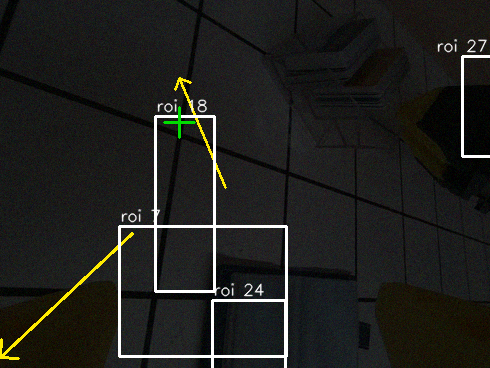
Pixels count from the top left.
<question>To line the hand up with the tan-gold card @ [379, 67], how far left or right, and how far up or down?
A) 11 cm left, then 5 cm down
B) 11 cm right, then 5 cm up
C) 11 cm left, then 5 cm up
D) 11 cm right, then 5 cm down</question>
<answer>B) 11 cm right, then 5 cm up</answer>
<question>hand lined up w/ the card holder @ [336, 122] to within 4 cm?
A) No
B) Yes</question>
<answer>A) No</answer>
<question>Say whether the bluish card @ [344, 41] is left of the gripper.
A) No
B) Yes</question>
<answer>A) No</answer>
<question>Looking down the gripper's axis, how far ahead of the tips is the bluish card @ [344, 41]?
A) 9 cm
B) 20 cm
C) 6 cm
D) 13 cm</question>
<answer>B) 20 cm</answer>
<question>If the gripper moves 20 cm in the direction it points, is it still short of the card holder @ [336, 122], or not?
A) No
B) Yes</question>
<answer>B) Yes</answer>
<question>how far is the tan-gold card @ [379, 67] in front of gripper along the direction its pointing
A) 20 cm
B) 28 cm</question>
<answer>A) 20 cm</answer>
